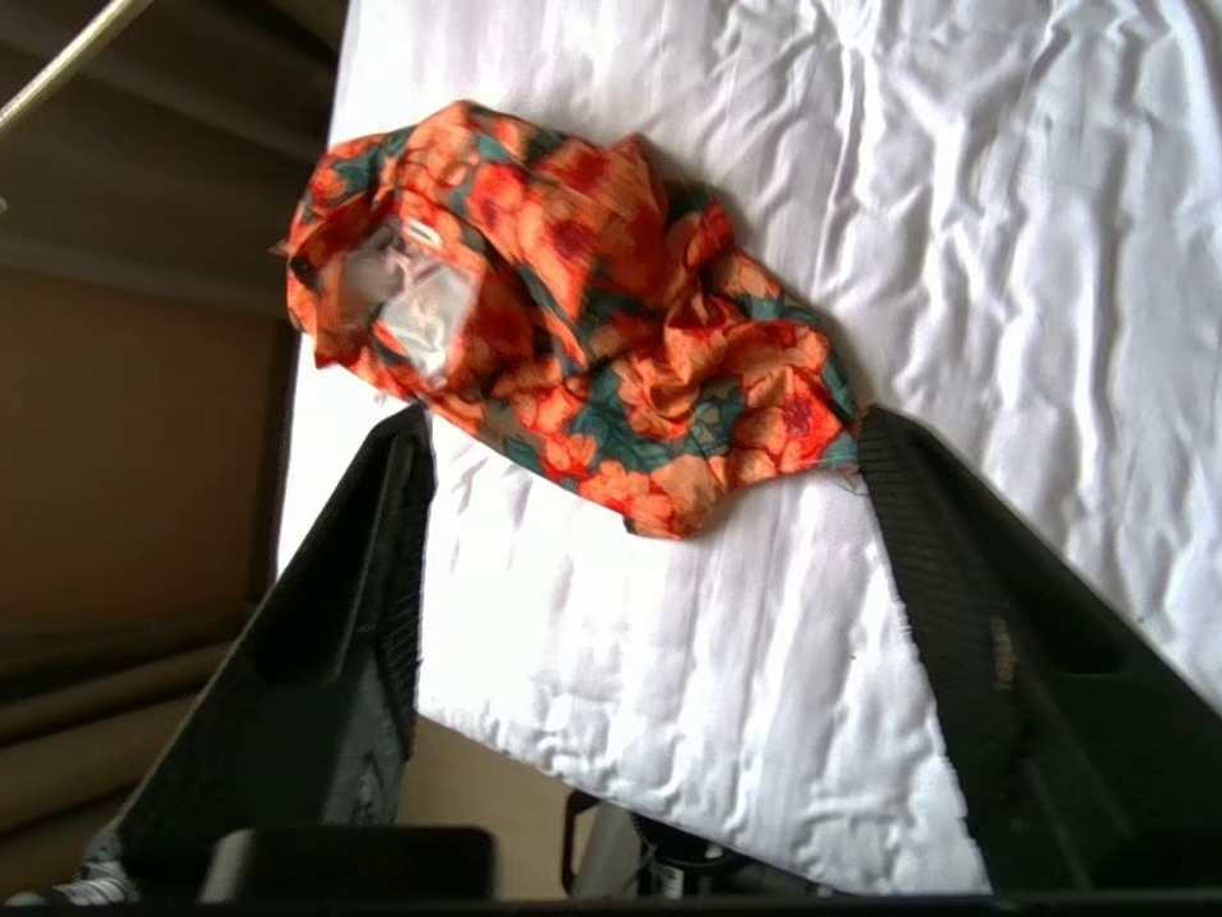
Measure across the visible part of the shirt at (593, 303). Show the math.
Real span ≈ 28.9 cm
Edge pixels: (511, 459), (662, 174)
Span in pixels = √((662 − 511)² + (459 − 174)²) = 323 px
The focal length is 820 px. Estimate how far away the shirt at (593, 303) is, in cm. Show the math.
Depth = focal length × real span / span in pixels = 820 × 28.9 / 323 = 73.4 cm
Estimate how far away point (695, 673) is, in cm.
70.4
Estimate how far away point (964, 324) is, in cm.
60.6
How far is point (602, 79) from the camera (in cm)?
75.3
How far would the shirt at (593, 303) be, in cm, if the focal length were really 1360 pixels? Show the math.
Depth = focal length × real span / span in pixels = 1360 × 28.9 / 323 = 121.7 cm
